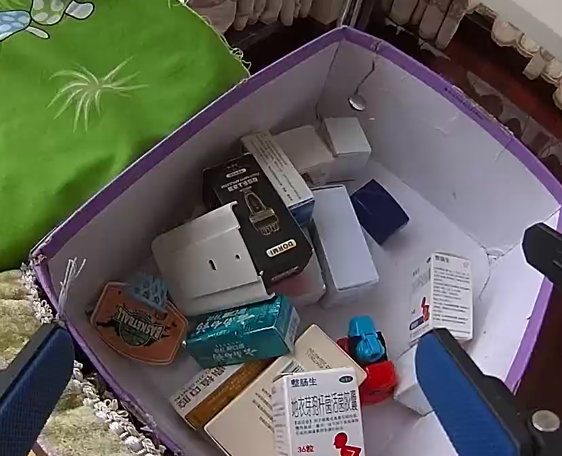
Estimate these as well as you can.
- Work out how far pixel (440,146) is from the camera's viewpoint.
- Roughly 34.6 cm.
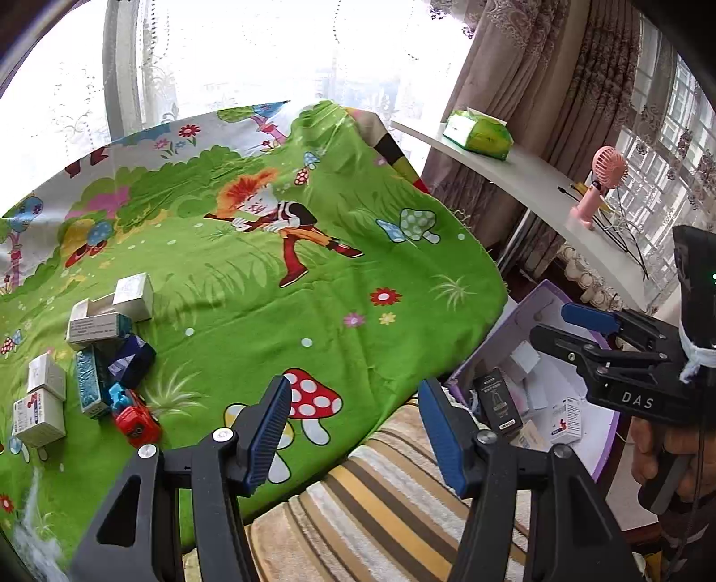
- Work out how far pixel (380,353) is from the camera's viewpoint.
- Roughly 26.2 cm.
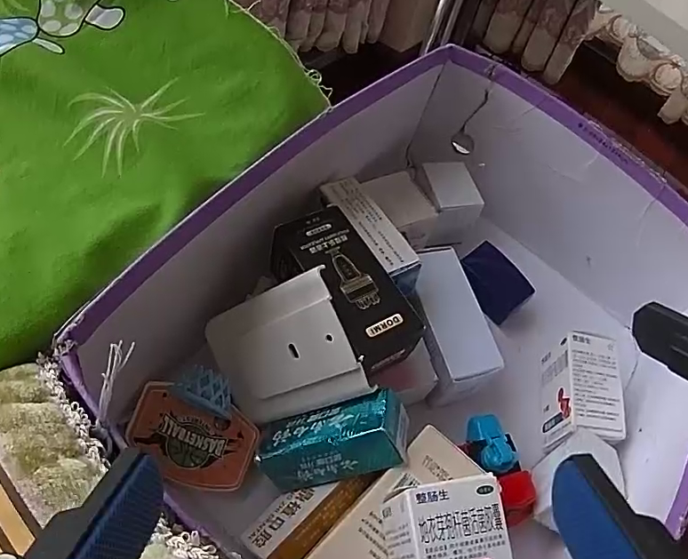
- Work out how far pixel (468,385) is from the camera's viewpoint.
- Roughly 29.4 cm.
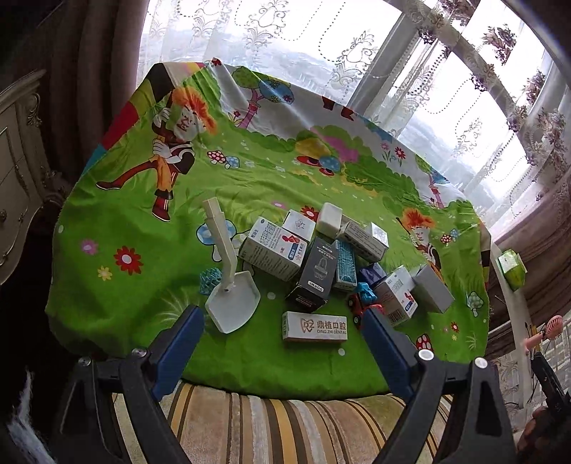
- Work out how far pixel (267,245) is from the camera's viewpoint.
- Roughly 23.9 cm.
